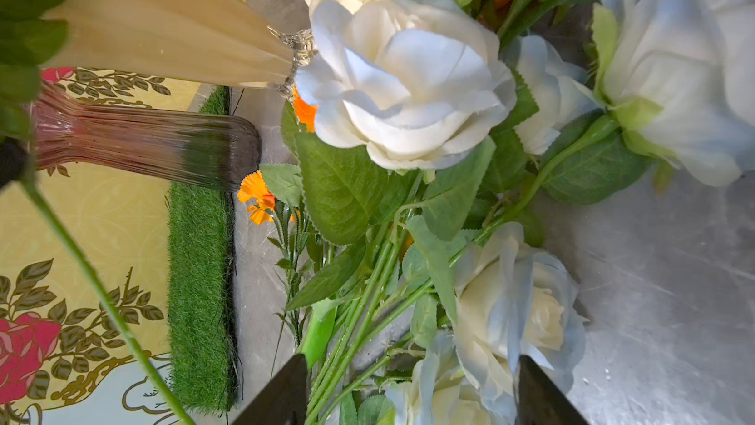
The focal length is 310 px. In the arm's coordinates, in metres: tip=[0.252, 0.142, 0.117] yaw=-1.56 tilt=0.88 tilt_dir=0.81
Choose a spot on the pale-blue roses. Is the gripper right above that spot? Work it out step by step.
Pale-blue roses: pixel (512, 299)
Where the gripper would land: (490, 329)
Gap right in the image ≈ 0.009 m
Gap up in the image ≈ 0.012 m
Image right, in the arm's axes = (cos(yaw), sin(yaw)) = (cos(-1.56), sin(-1.56)) = (0.011, -1.000)
Image up, in the arm's axes = (-sin(yaw), cos(yaw)) = (1.000, 0.011)
Move = gap right × image right + gap up × image up = 0.009 × (0.011, -1.000) + 0.012 × (1.000, 0.011) = (0.012, -0.009) m
New position = tip + move = (0.252, 0.142) + (0.012, -0.009) = (0.264, 0.133) m
Distance to move = √(0.012² + (-0.009)²) = 0.015 m
Lined up (within 0.02 m)? 0.015 < 0.02, so yes
